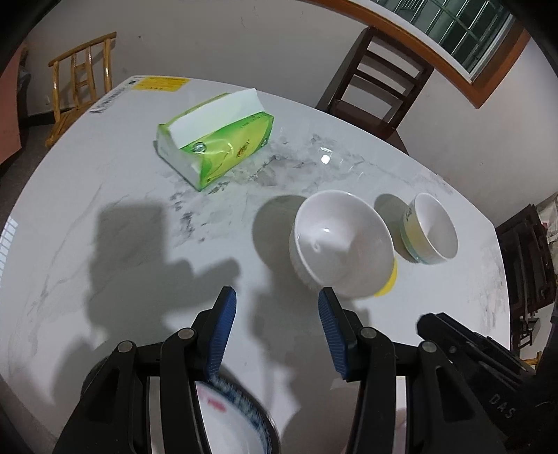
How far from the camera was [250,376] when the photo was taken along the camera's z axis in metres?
0.18

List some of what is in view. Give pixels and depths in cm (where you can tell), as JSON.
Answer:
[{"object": "blue-rimmed plate", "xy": [237, 419], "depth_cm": 12.6}, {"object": "large white bowl", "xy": [340, 243], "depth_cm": 26.5}, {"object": "smaller striped bowl", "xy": [431, 229], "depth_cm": 31.4}, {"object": "marble table", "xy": [105, 210], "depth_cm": 20.4}, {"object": "light wooden chair", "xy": [84, 73]}, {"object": "green tissue pack", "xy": [216, 140], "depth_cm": 21.8}]

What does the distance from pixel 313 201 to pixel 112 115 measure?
411mm

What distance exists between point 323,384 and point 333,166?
1.035 ft

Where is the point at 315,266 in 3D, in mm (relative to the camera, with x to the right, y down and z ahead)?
(44, 33, 247)

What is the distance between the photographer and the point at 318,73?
2.409ft

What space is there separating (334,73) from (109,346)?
43.32 inches

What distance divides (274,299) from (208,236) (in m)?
0.10

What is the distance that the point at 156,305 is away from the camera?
0.598ft

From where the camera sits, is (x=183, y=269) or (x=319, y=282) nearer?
(x=319, y=282)

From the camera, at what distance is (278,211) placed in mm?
266

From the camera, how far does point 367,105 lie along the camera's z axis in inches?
32.39

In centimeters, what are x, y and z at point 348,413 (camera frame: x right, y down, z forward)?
(8.2, 20.4, 17.6)

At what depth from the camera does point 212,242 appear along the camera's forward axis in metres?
0.23

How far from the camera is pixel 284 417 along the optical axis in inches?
6.44

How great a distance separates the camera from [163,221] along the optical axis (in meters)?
0.22

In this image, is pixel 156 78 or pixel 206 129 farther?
pixel 156 78
